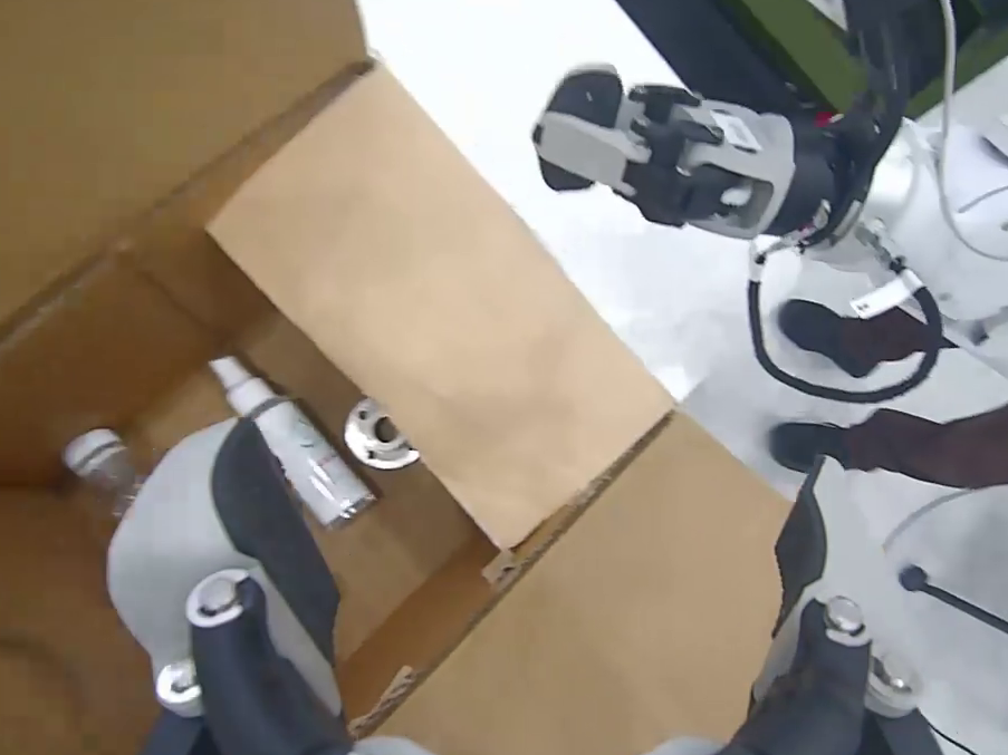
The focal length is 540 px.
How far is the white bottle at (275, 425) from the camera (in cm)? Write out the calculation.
Actual span ≈ 14.0 cm
Endpoints: (218, 358), (354, 517)
Span in the image = √((354 − 218)² + (517 − 358)²) = 209 px
Depth = focal length × actual span / span in the image = 540 × 14.0 / 209 = 36.2 cm
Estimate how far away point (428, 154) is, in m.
0.262
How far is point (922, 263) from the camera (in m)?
0.268
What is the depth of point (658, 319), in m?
0.464
